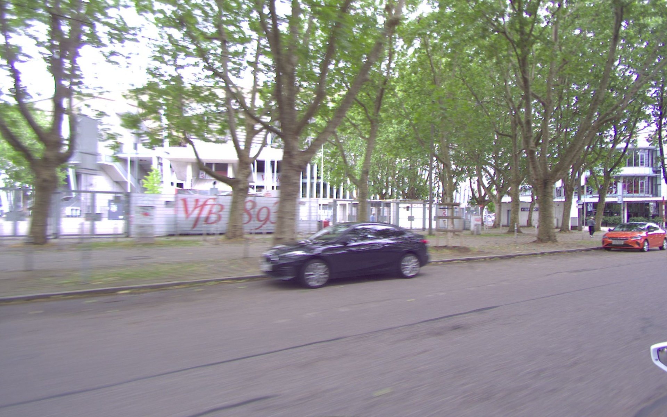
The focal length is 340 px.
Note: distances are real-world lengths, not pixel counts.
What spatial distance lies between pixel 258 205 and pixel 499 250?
15.9m

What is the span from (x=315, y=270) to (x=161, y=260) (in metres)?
5.39

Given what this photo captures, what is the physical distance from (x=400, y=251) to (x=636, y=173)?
237 feet

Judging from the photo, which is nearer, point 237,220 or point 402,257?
point 402,257

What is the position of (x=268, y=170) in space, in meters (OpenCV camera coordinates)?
(-13.91, -8.14, 70.71)

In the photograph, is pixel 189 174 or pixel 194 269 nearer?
pixel 194 269

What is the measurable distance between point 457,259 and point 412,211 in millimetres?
26199

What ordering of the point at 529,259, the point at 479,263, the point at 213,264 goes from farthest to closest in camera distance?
the point at 529,259 → the point at 479,263 → the point at 213,264

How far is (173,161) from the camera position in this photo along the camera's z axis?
62023 millimetres

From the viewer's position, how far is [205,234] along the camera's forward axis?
1941cm

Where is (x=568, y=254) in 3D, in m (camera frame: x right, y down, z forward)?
(9.58, 1.72, 14.07)

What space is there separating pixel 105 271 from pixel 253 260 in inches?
149

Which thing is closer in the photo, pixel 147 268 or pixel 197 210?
pixel 147 268

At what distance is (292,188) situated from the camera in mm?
11192

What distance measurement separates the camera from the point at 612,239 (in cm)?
1742

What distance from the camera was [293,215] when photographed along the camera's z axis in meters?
11.3

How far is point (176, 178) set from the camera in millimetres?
75958

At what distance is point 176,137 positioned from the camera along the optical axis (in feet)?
70.0

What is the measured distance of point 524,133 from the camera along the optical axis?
62.4 ft

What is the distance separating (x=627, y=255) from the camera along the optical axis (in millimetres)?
13561

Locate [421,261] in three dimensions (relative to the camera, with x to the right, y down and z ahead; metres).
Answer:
(2.22, 1.26, 8.92)

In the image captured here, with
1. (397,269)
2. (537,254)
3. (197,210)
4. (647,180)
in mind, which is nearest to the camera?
(397,269)

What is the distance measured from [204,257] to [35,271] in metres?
4.09
